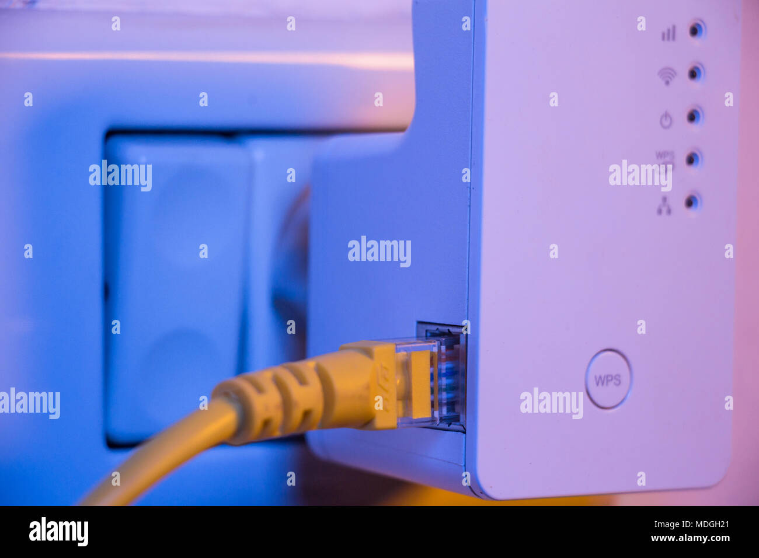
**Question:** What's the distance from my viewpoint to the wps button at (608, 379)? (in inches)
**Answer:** 6.6 in

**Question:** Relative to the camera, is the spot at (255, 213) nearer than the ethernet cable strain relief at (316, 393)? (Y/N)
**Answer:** N

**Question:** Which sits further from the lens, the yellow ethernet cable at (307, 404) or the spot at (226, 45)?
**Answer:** The spot at (226, 45)

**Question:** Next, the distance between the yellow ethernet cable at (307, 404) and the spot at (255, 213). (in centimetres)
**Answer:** 4.6 cm

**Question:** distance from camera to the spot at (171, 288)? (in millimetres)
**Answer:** 190 mm

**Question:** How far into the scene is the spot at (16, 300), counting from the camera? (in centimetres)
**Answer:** 18.3 cm

